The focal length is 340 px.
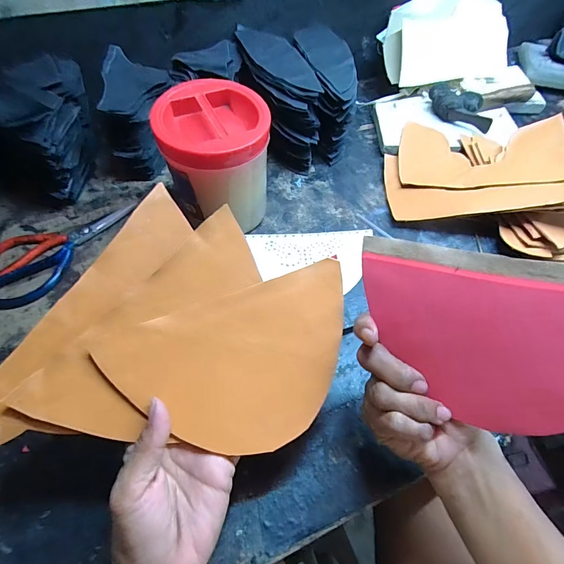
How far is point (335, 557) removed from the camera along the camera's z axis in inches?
32.06

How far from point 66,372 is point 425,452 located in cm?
25.1

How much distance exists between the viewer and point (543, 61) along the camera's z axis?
2.234ft

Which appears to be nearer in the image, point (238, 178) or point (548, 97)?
point (238, 178)

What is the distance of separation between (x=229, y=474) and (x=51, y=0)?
0.64m

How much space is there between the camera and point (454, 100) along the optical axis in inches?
21.24

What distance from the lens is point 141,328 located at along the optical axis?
0.781 feet

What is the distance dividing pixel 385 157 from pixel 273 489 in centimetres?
46.8

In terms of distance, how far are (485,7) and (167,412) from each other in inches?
31.07

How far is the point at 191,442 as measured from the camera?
0.790ft

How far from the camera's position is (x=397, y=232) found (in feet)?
1.49

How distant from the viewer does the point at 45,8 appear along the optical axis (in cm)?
48.0

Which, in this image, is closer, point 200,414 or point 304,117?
point 200,414

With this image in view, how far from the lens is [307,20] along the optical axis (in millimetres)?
602

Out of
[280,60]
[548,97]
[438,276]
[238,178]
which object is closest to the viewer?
[438,276]

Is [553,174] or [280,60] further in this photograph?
[280,60]

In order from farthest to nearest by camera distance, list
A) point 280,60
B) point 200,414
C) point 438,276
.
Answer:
point 280,60, point 200,414, point 438,276

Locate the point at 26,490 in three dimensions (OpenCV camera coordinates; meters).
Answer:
(-0.208, 0.170, 0.280)

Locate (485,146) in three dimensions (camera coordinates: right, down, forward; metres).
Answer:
(0.296, -0.197, 0.500)

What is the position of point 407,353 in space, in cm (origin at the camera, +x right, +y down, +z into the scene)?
(8.9, 5.1, 24.3)

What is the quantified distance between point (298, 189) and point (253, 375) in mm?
320

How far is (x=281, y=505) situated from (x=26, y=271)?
14.97 inches

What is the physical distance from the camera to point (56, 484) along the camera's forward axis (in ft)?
0.93
